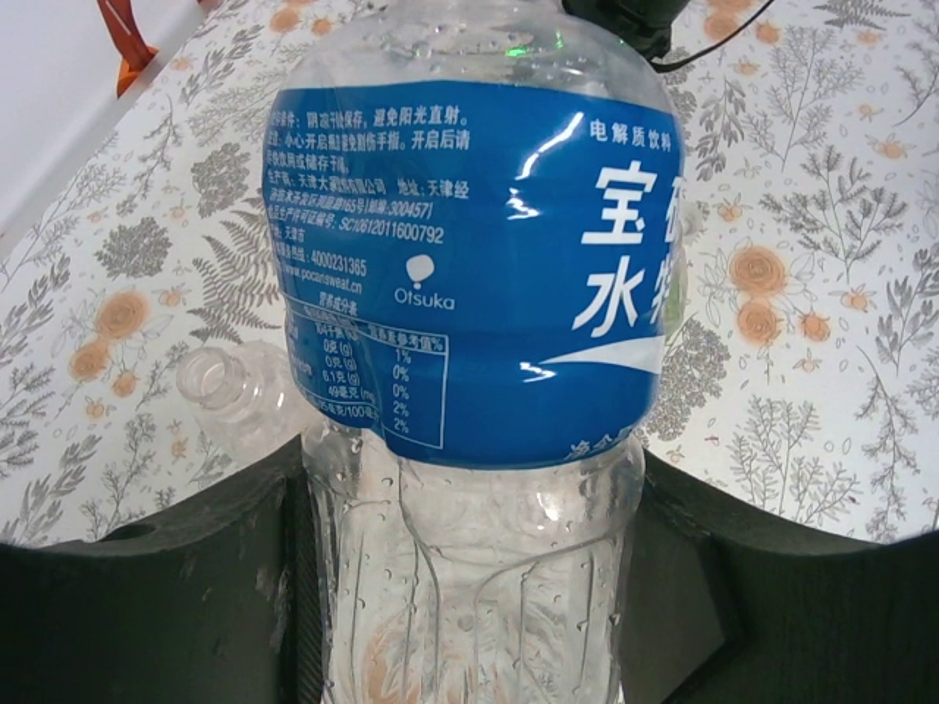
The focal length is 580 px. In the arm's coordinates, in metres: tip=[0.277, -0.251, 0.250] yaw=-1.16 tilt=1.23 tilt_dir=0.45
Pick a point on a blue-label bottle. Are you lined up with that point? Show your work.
Blue-label bottle: pixel (470, 264)
Where the gripper would land if it went straight down: (468, 425)
Offset right in the picture ≈ 0.010 m
Offset up in the picture ≈ -0.003 m
Picture right, in the arm's axes = (cos(yaw), sin(yaw)) = (cos(-1.16), sin(-1.16)) = (0.399, -0.917)
Picture up, in the arm's axes = (-sin(yaw), cos(yaw)) = (0.917, 0.399)
Move = offset right × picture right + offset up × picture up = 0.010 × (0.399, -0.917) + (-0.003) × (0.917, 0.399) = (0.001, -0.010) m
Goal = tip + move = (0.277, -0.251) + (0.001, -0.010) = (0.278, -0.261) m
Length of the move = √(0.001² + (-0.010)²) = 0.010 m
Lined up (within 0.02 m)? 0.010 < 0.02, so yes
